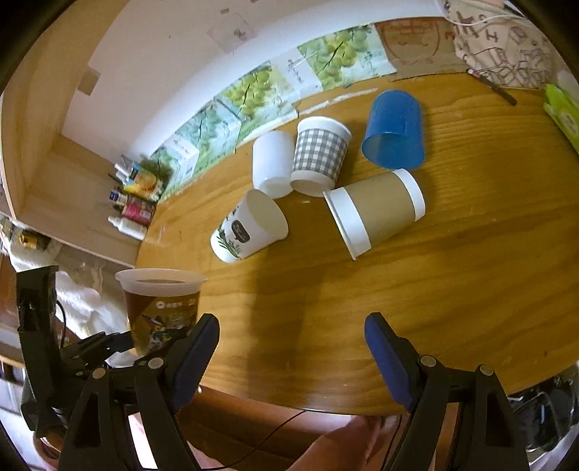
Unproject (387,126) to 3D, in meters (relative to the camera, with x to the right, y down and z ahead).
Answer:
(0.099, -0.135, 0.190)

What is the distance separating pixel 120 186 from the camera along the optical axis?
19.70 inches

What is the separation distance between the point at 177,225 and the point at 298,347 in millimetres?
395

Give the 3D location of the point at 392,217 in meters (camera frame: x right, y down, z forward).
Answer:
(0.085, -0.033, 0.178)

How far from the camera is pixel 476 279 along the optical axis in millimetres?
160

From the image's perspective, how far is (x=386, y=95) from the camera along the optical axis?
20.9 cm

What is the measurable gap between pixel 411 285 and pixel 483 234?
98 mm

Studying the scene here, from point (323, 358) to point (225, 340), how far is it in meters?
0.149

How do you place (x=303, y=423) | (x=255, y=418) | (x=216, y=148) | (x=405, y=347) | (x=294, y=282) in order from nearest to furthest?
(x=405, y=347) < (x=294, y=282) < (x=216, y=148) < (x=303, y=423) < (x=255, y=418)

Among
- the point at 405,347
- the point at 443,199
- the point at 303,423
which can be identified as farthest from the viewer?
the point at 303,423

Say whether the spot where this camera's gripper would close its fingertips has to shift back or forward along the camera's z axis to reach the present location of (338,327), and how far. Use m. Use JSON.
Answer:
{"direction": "forward", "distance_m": 0.091}

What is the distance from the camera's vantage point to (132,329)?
0.480ft

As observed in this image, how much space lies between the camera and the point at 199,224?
0.412 meters

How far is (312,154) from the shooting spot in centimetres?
23.3

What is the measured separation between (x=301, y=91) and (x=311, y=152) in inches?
10.91

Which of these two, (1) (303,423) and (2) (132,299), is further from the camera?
(1) (303,423)

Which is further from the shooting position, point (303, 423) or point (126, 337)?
point (303, 423)

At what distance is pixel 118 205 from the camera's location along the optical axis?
19.18 inches

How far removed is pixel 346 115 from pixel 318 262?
0.246 m

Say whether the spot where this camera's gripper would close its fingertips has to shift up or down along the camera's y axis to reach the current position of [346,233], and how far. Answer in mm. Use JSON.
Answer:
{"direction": "up", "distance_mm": 55}

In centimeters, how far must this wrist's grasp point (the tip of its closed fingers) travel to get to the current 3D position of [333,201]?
10.6

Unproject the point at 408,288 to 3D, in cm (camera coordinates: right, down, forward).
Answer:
(11.2, 3.2, 19.6)

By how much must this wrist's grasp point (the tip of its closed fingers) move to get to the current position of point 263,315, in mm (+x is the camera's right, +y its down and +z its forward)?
(-38, 37, 143)

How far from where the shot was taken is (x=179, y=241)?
1.439ft

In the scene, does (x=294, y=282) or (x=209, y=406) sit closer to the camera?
(x=294, y=282)

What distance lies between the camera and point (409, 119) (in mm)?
188

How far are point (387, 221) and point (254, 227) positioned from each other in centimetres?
13.7
